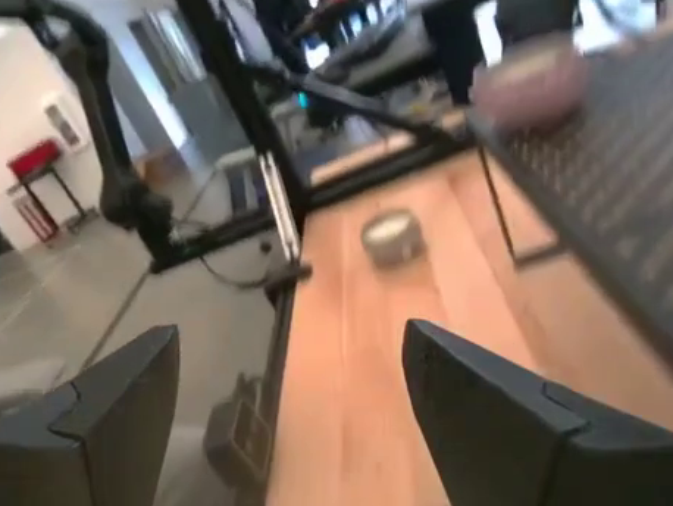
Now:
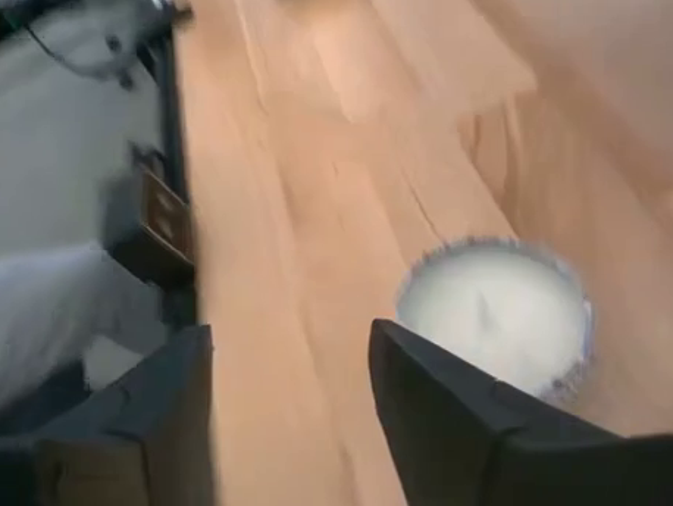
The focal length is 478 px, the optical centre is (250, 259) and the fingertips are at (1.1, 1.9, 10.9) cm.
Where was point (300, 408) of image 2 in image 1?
out of view
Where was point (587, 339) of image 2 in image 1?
out of view
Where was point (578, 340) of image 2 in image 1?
out of view
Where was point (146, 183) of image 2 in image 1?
[242, 409]
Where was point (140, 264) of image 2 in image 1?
[225, 470]
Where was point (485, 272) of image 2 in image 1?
out of view
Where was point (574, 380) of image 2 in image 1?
out of view
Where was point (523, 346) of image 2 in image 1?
out of view
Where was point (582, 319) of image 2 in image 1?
out of view
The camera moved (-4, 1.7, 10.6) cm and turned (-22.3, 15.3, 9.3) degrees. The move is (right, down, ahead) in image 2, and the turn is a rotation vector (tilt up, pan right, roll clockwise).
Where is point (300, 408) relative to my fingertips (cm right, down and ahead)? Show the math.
In image 1: out of view, so can't triangulate
Depth by eye ≈ 19.6 cm
Right of the camera = (x - centre x) · depth / focal length = (300 - 250) · 19.6 / 478 = 2.1 cm
Down from the camera = (y - centre y) · depth / focal length = (408 - 259) · 19.6 / 478 = 6.1 cm
Offset = (right, down, depth) - fingertips = (2.1, 6.1, 19.6) - (1.1, 1.9, 10.9) = (1.0, 4.2, 8.7) cm
Is that point where the fingertips would close? no
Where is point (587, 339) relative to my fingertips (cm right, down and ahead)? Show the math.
In image 1: out of view, so can't triangulate
Depth by eye ≈ 13.6 cm
Right of the camera = (x - centre x) · depth / focal length = (587 - 250) · 13.6 / 478 = 9.6 cm
Down from the camera = (y - centre y) · depth / focal length = (339 - 259) · 13.6 / 478 = 2.3 cm
Offset = (right, down, depth) - fingertips = (9.6, 2.3, 13.6) - (1.1, 1.9, 10.9) = (8.5, 0.4, 2.7) cm
Is that point where the fingertips would close? no
